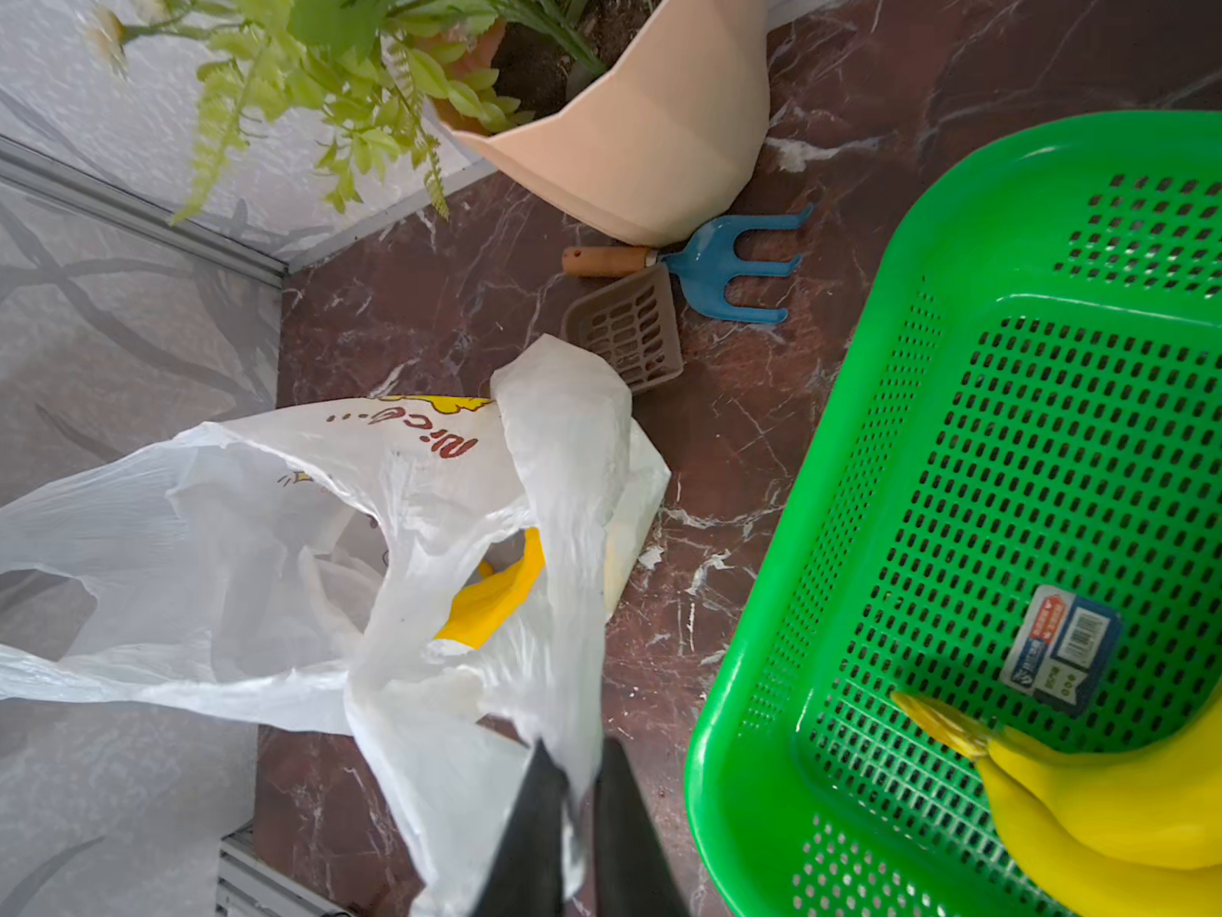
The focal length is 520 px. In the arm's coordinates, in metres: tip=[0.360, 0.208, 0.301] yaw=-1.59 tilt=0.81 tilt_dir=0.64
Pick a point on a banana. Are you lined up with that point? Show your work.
Banana: at (1094, 890)
Going straight down, the gripper lands at: (791, 625)
Gap right in the picture ≈ 0.104 m
Gap up in the picture ≈ -0.082 m
Picture right, in the arm's axes = (cos(yaw), sin(yaw)) = (cos(-1.59), sin(-1.59)) = (-0.019, -1.000)
Picture up, in the arm's axes = (-sin(yaw), cos(yaw)) = (1.000, -0.019)
Move = gap right * picture right + gap up * picture up = 0.104 * (-0.019, -1.000) + (-0.082) * (1.000, -0.019) = (-0.084, -0.102) m
Target = tip + move = (0.360, 0.208) + (-0.084, -0.102) = (0.276, 0.106) m
Distance to move = sqrt((-0.084)^2 + (-0.102)^2) = 0.132 m
Lined up (within 0.02 m)? 0.132 >= 0.02, so no
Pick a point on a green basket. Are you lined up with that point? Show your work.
Green basket: at (1074, 430)
Going straight down, the gripper lands at: (791, 625)
Gap right in the picture ≈ 0.129 m
Gap up in the picture ≈ 0.094 m
Picture right, in the arm's axes = (cos(yaw), sin(yaw)) = (cos(-1.59), sin(-1.59)) = (-0.019, -1.000)
Picture up, in the arm's axes = (-sin(yaw), cos(yaw)) = (1.000, -0.019)
Move = gap right * picture right + gap up * picture up = 0.129 * (-0.019, -1.000) + 0.094 * (1.000, -0.019) = (0.092, -0.131) m
Target = tip + move = (0.360, 0.208) + (0.092, -0.131) = (0.452, 0.077) m
Distance to move = sqrt(0.092^2 + (-0.131)^2) = 0.160 m
Lined up (within 0.02 m)? 0.160 >= 0.02, so no
